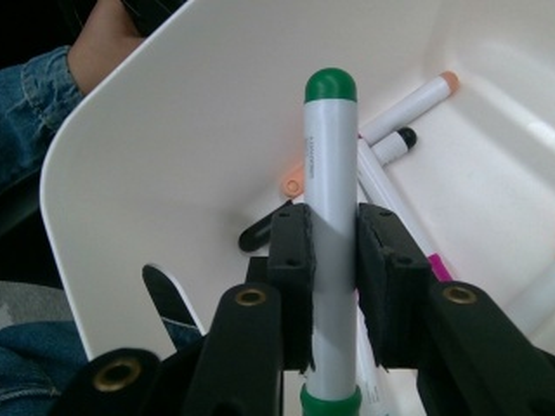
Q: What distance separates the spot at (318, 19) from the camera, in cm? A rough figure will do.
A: Approximately 18 centimetres.
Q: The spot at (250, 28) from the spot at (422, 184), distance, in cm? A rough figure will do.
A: About 14 centimetres, straight-line.
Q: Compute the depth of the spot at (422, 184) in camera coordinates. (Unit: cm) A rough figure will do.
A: Roughly 23 centimetres.
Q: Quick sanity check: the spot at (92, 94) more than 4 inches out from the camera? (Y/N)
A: Y.
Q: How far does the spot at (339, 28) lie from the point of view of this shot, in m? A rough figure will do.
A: Looks like 0.19 metres.
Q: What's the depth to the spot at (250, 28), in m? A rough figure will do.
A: 0.17 metres.
